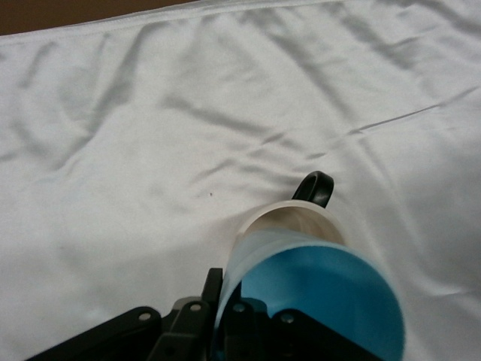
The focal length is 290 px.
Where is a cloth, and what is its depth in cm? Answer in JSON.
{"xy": [152, 125], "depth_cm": 29.9}
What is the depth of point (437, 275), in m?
0.309
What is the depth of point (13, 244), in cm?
28.7
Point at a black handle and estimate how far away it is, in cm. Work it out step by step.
Position in the image: (316, 188)
Edges: (309, 201), (323, 173)
Apparent size = √((323 − 309)² + (201 − 173)²) = 31 px
Actual size ≈ 2.8 cm
Distance from the camera = focal length × actual size ÷ apparent size = 290 × 2.8 ÷ 31 = 26.2 cm
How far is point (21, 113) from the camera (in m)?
0.292
